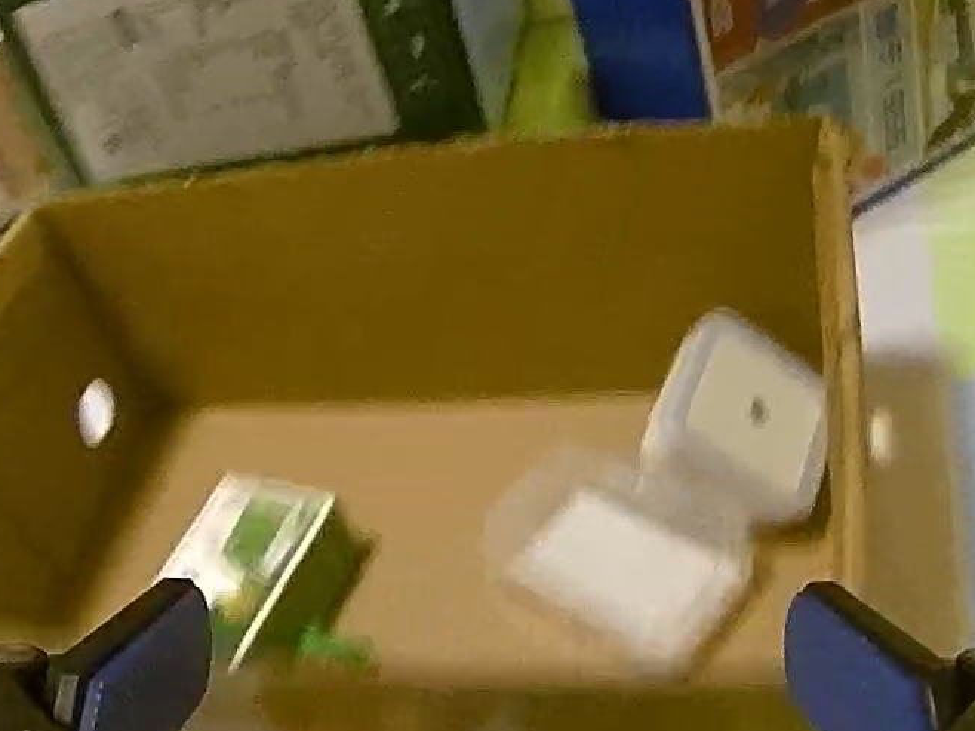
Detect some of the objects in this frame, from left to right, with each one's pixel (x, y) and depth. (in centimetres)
- green and white box: [273, 562]; 40.4 cm
- clear plastic container: [646, 564]; 39.6 cm

